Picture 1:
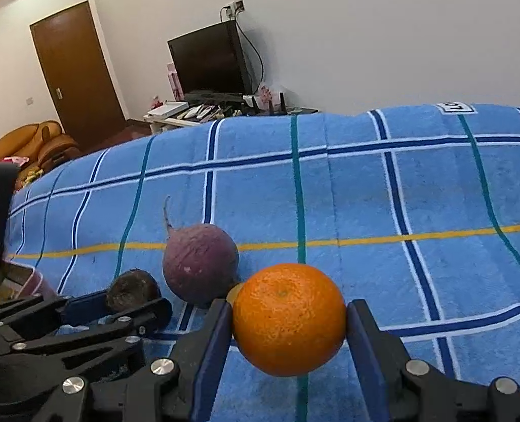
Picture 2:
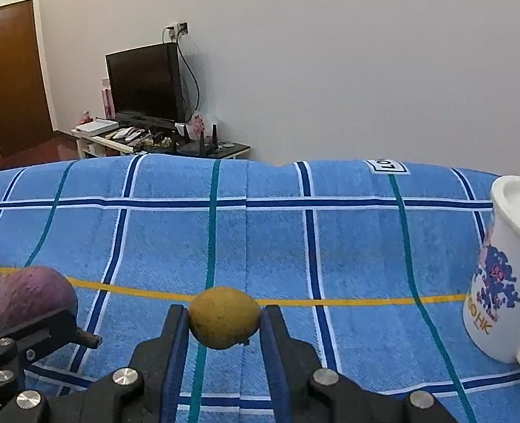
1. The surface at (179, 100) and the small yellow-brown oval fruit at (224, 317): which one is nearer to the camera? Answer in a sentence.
The small yellow-brown oval fruit at (224, 317) is nearer.
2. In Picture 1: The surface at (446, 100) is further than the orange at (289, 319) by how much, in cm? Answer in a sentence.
The surface at (446, 100) is 86.0cm farther back.
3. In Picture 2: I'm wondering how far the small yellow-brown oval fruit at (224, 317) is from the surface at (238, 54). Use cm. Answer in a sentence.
They're about 148.7cm apart.
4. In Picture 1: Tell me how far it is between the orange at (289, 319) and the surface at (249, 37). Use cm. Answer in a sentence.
I'd say 179.2cm.
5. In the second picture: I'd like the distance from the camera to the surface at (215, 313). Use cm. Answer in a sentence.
I'd say 11.7cm.
